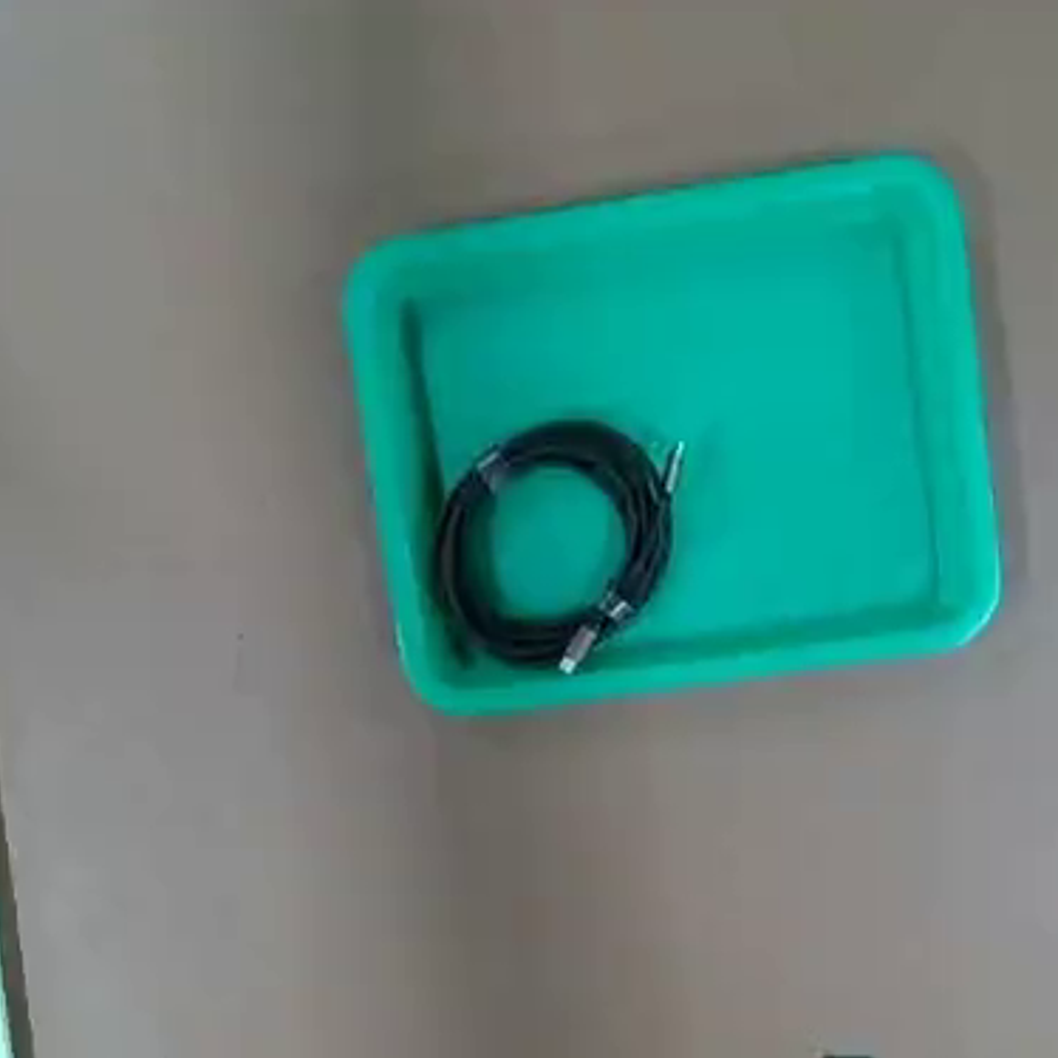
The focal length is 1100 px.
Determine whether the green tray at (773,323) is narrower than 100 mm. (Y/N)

N

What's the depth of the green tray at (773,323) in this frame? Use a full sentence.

The estimated depth of the green tray at (773,323) from the camera is 24.0 in.

